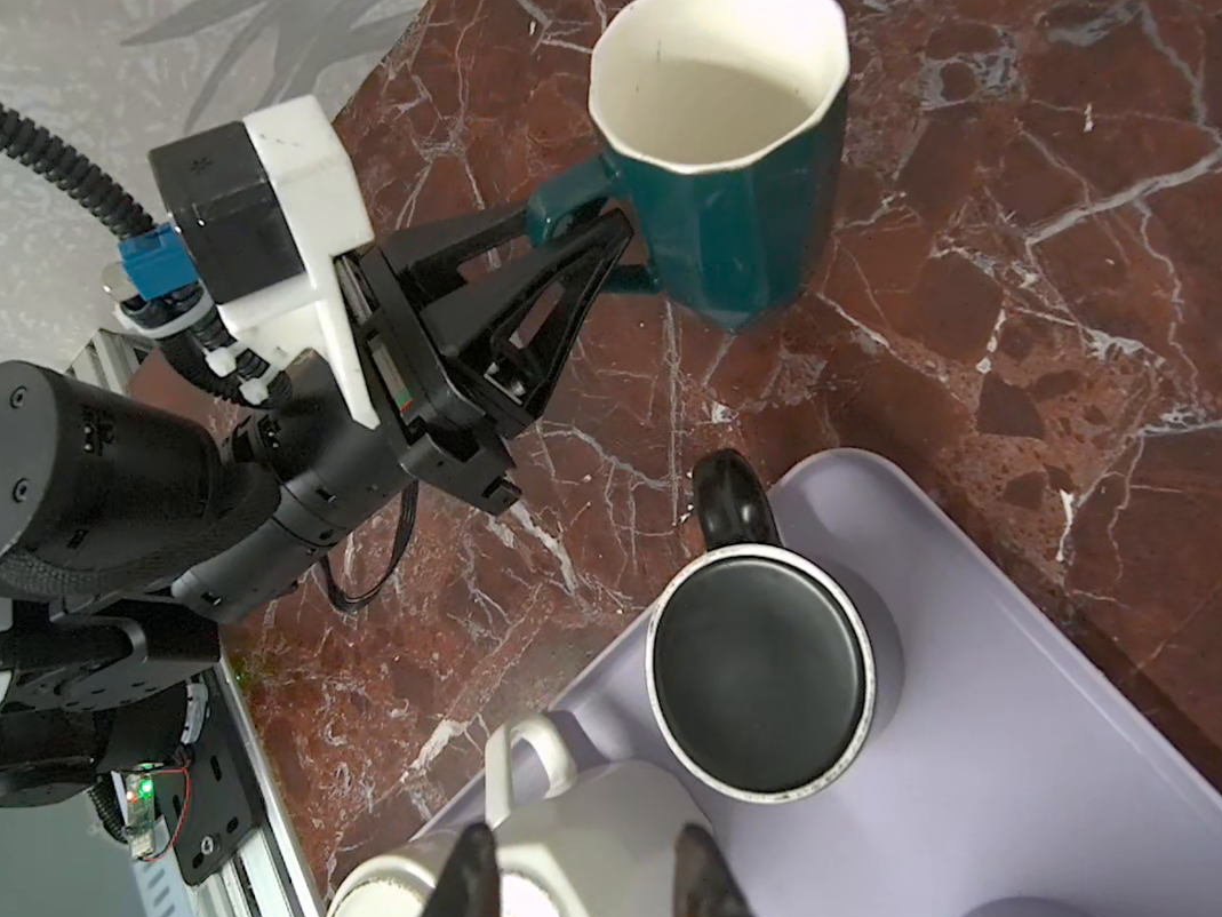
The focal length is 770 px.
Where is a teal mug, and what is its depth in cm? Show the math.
Pixel: (720, 60)
Endpoints: (588, 92), (837, 175)
Size in the image = √((837 - 588)² + (175 - 92)²) = 262 px
Real size ≈ 8.5 cm
Depth = focal length · real size / size in the image = 770 · 8.5 / 262 = 25.0 cm
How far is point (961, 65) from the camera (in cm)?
37.2
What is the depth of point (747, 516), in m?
0.30
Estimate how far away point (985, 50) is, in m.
0.37
